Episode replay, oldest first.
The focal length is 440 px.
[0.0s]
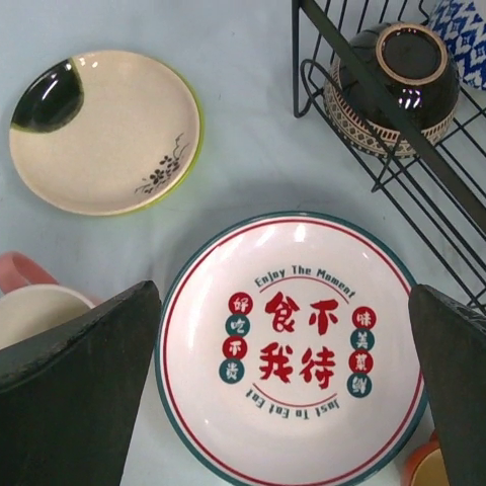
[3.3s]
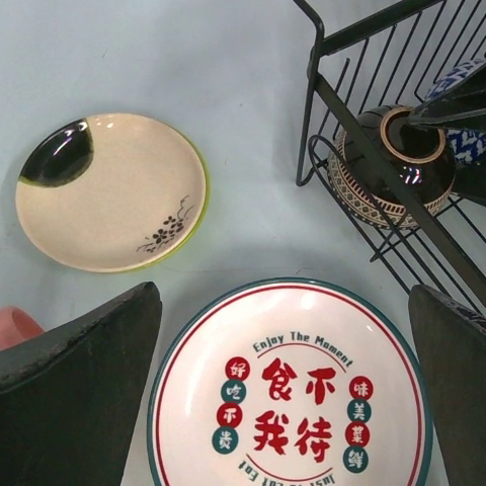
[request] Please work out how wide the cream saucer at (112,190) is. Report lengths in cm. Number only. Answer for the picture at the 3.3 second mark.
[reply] 15.6
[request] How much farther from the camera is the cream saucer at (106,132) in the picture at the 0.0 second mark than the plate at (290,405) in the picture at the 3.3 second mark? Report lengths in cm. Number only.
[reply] 5.1
